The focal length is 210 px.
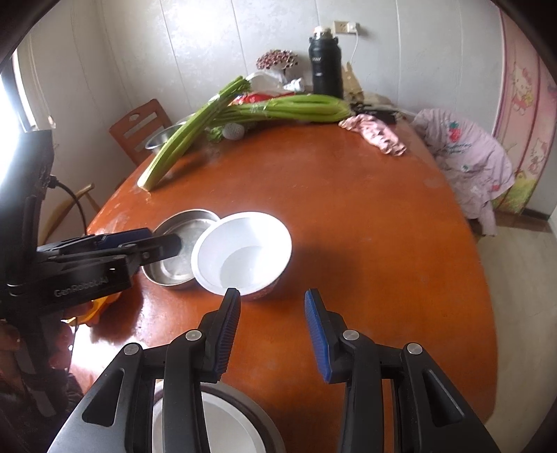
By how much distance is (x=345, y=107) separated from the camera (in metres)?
0.496

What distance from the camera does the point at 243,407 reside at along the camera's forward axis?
13.2 centimetres

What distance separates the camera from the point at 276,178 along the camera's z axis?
15.18 inches

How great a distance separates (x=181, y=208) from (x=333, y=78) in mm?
571

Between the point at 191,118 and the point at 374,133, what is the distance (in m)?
0.446

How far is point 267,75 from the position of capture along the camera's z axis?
542 mm

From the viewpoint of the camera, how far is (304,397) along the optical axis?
0.537ft

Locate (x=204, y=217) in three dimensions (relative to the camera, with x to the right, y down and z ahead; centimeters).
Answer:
(-11.2, -3.4, 33.0)

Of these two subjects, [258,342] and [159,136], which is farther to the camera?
[159,136]

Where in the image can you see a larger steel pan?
(265, 429)

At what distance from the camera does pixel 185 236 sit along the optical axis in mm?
322

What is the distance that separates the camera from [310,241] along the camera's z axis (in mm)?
284

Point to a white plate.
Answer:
(223, 425)

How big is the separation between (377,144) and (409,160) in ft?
0.264

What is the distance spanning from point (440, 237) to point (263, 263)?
0.262m

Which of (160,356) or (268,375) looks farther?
(268,375)

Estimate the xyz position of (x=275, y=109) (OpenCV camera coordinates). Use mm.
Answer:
(2, -335, 486)

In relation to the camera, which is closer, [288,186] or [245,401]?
[245,401]

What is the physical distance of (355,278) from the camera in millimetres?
238
